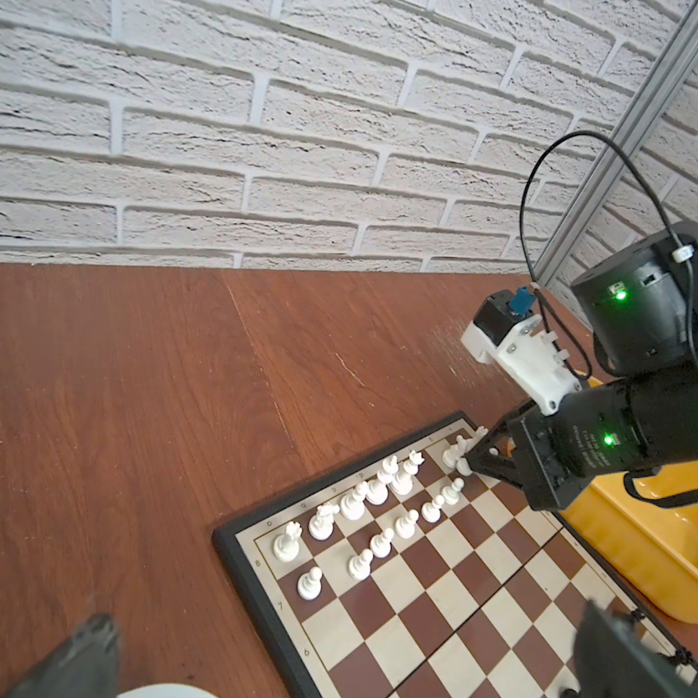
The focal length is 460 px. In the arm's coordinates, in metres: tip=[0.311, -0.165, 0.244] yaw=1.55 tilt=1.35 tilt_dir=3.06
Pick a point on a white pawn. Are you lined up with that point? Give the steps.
White pawn: at (312, 581)
Going straight down, the gripper lands: below the image
Error right in the image: about 0.035 m
Error up in the image: about 0.118 m
Image right, in the arm's axes = (cos(yaw), sin(yaw)) = (cos(1.55), sin(1.55)) = (0.021, 1.000)
Image up, in the arm's axes = (-sin(yaw), cos(yaw)) = (-1.000, 0.021)
Move = error right * image right + error up * image up = 0.035 * (0.021, 1.000) + 0.118 * (-1.000, 0.021) = (-0.117, 0.037) m
Goal = tip + move = (0.311, -0.165) + (-0.117, 0.037) = (0.194, -0.128) m
Distance to move = sqrt((-0.117)^2 + 0.037^2) = 0.123 m
Lined up (within 0.02 m)? 0.123 >= 0.02, so no
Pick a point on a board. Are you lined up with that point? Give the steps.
Board: at (422, 659)
Going straight down, the gripper lands: below the image
Error right in the image: about 0.117 m
Error up in the image: about 0.085 m
Image right, in the arm's axes = (cos(yaw), sin(yaw)) = (cos(1.55), sin(1.55)) = (0.021, 1.000)
Image up, in the arm's axes = (-sin(yaw), cos(yaw)) = (-1.000, 0.021)
Move = error right * image right + error up * image up = 0.117 * (0.021, 1.000) + 0.085 * (-1.000, 0.021) = (-0.083, 0.119) m
Goal = tip + move = (0.311, -0.165) + (-0.083, 0.119) = (0.228, -0.046) m
Distance to move = sqrt((-0.083)^2 + 0.119^2) = 0.145 m
Lined up (within 0.02 m)? 0.145 >= 0.02, so no
